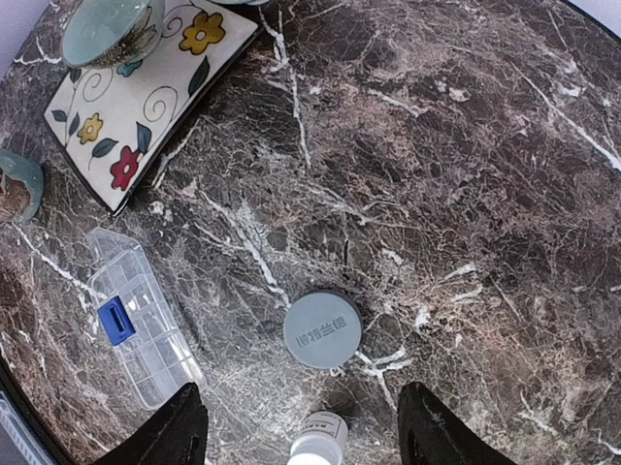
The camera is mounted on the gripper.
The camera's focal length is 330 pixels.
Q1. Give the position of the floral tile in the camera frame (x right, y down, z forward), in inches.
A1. (-7.3, -4.4, 10.8)

